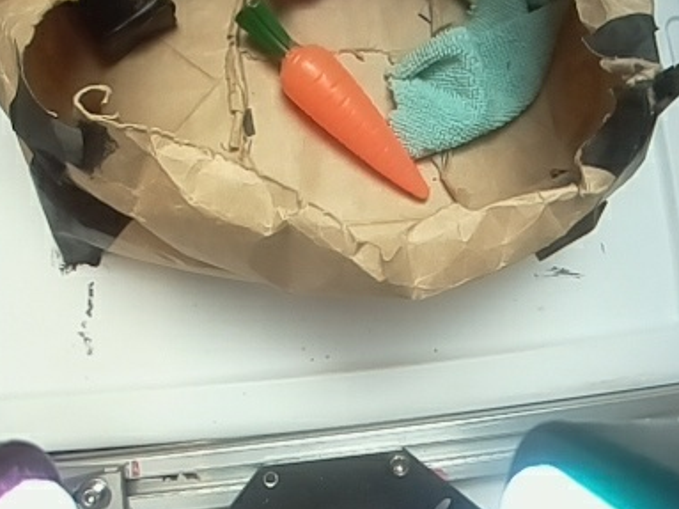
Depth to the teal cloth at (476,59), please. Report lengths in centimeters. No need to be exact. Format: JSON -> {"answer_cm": 29}
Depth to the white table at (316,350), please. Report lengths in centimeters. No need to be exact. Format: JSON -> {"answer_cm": 29}
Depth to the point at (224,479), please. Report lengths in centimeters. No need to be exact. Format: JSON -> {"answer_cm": 28}
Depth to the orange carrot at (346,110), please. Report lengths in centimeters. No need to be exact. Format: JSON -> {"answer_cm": 28}
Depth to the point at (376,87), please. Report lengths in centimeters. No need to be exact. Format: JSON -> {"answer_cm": 30}
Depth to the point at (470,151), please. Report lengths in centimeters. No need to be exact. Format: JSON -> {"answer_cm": 30}
